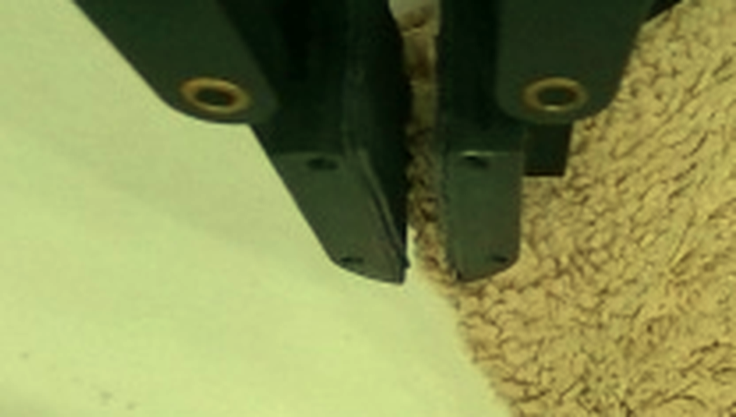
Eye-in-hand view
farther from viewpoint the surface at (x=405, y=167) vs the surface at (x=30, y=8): the surface at (x=30, y=8)
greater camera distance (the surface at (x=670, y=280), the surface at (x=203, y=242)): the surface at (x=203, y=242)
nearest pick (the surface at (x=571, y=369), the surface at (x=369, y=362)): the surface at (x=571, y=369)
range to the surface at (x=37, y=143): 13.0 cm
